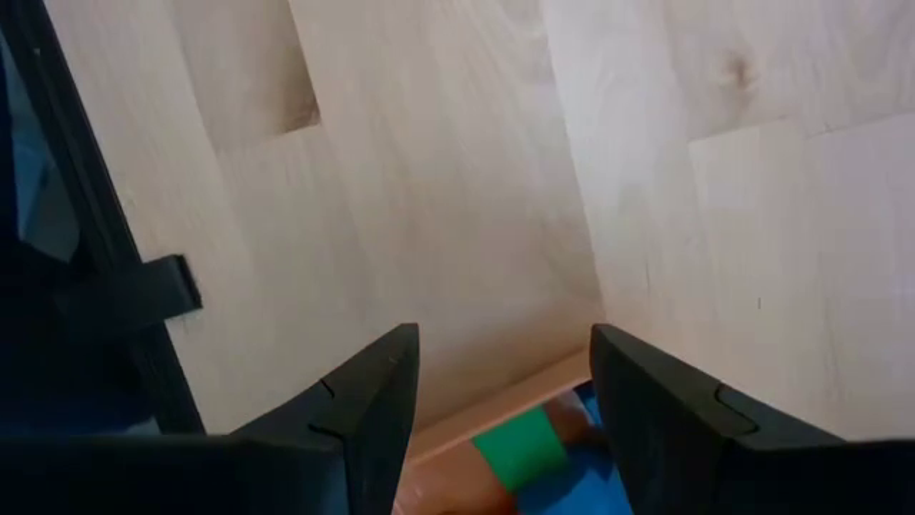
Side to side, the width of the green block seen at (x=518, y=447) is about 2.9 cm.
Taking depth into account, the blue block seen at (x=601, y=484) and the green block seen at (x=518, y=447) are 3.3 cm apart.
